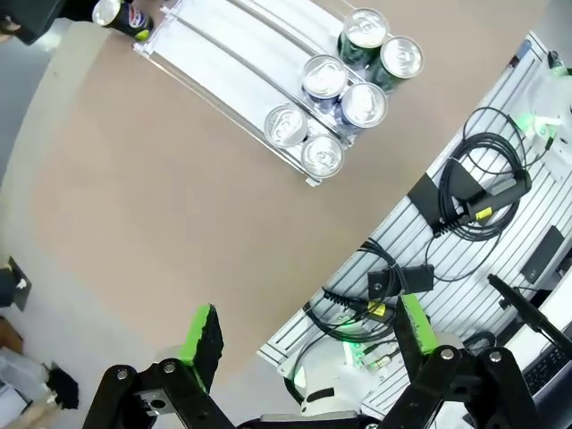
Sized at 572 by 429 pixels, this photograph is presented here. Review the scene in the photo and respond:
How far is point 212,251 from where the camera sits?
55.5 centimetres

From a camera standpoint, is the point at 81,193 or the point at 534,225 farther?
the point at 534,225

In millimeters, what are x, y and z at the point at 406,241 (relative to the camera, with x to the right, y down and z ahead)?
(260, 52, 665)

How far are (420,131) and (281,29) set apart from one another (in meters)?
0.271

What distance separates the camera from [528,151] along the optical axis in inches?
22.77

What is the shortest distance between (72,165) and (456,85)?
2.339ft

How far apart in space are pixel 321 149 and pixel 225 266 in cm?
28.9

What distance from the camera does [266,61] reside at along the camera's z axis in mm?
460

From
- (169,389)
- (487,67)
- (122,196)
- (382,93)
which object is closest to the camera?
(169,389)

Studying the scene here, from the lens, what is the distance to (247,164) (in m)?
0.511

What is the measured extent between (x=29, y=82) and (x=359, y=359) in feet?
7.111

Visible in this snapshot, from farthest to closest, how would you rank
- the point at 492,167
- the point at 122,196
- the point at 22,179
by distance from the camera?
the point at 22,179 → the point at 492,167 → the point at 122,196

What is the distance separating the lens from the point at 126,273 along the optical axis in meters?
0.587

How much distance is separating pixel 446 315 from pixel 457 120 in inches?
18.64

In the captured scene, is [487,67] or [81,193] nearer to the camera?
[487,67]

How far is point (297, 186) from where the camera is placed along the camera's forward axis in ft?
1.682

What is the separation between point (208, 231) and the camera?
546mm

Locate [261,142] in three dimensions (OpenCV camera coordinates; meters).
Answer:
(-0.038, -0.118, 0.498)

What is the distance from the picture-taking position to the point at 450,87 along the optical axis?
448 millimetres

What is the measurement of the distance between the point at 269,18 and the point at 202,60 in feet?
0.414

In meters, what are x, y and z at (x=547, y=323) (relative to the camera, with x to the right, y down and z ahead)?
(0.420, 0.169, 0.377)

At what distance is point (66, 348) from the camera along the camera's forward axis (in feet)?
5.780

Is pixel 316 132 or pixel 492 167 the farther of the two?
pixel 492 167
